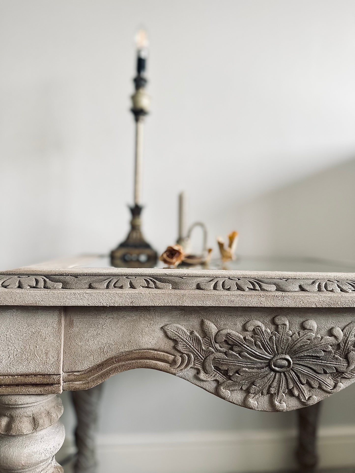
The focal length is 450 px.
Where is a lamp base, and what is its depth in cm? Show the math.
Position in the image: (134, 246)
Endpoints: (132, 267), (137, 205)
Size in the image = √((137 − 132)² + (267 − 205)²) = 62 px
True size ≈ 12.3 cm
Distance from the camera = focal length × true size / size in the image = 450 × 12.3 / 62 = 89.3 cm
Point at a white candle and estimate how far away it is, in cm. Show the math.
Position in the image: (181, 216)
Endpoints: (181, 192), (181, 239)
Size in the image = 239 − 192 = 47 px
True size ≈ 9.9 cm
Distance from the camera = focal length × true size / size in the image = 450 × 9.9 / 47 = 94.8 cm
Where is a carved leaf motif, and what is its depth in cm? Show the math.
Position in the image: (129, 284)
Endpoints: (90, 284), (170, 284)
Size in the image = 170 − 90 = 80 px
True size ≈ 10.1 cm
Distance from the camera = focal length × true size / size in the image = 450 × 10.1 / 80 = 56.8 cm
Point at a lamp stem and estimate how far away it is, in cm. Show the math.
Position in the image: (138, 161)
Endpoints: (137, 204), (139, 116)
Size in the image = √((139 − 137)² + (204 − 116)²) = 88 px
True size ≈ 18.4 cm
Distance from the camera = focal length × true size / size in the image = 450 × 18.4 / 88 = 94.1 cm
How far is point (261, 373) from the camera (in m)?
0.581
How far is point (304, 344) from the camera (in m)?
0.576
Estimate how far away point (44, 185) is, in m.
1.063
